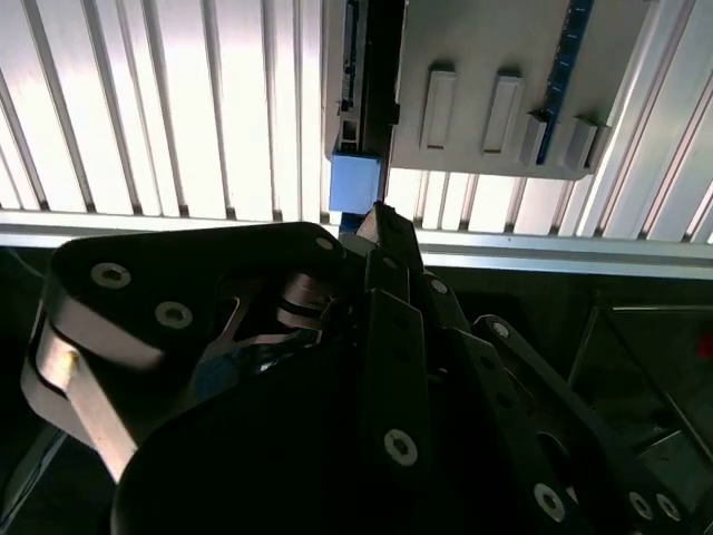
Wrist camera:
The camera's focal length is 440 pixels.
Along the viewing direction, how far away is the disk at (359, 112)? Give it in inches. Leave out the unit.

7.0

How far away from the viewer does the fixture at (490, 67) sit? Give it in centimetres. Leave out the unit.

30.1

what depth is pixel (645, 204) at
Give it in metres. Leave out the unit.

0.363

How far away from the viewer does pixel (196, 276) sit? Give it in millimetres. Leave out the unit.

87

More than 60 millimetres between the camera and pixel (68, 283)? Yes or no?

Yes.

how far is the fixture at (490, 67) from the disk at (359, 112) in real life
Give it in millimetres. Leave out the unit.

169

